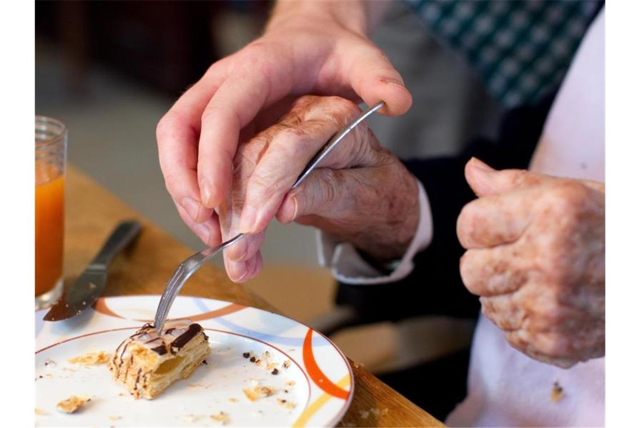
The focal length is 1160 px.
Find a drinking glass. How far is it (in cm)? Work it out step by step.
Position in the image: (49, 208)
Edges: (45, 306), (50, 117)
Apparent span = sqrt((50 - 45)^2 + (306 - 117)^2) = 189 px
Physical span: about 12.2 cm
Distance from the camera = focal length * physical span / apparent span = 1160 * 12.2 / 189 = 74.9 cm
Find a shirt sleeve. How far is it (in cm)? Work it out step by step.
Position in the image: (364, 270)
Edges: (321, 265), (432, 230)
Apparent span = sqrt((432 - 321)^2 + (265 - 230)^2) = 116 px
Physical span: about 8.2 cm
Distance from the camera = focal length * physical span / apparent span = 1160 * 8.2 / 116 = 82.0 cm
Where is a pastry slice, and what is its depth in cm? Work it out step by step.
Position in the image: (159, 357)
Edges: (114, 379), (205, 334)
Apparent span = sqrt((205 - 114)^2 + (379 - 334)^2) = 102 px
Physical span: about 5.5 cm
Distance from the camera = focal length * physical span / apparent span = 1160 * 5.5 / 102 = 62.5 cm
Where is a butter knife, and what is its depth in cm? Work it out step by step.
Position in the image: (93, 275)
Edges: (58, 320), (135, 222)
Apparent span = sqrt((135 - 58)^2 + (320 - 222)^2) = 125 px
Physical span: about 7.9 cm
Distance from the camera = focal length * physical span / apparent span = 1160 * 7.9 / 125 = 73.3 cm
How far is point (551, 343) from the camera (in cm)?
59.3
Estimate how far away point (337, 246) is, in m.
0.815
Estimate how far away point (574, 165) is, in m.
0.856
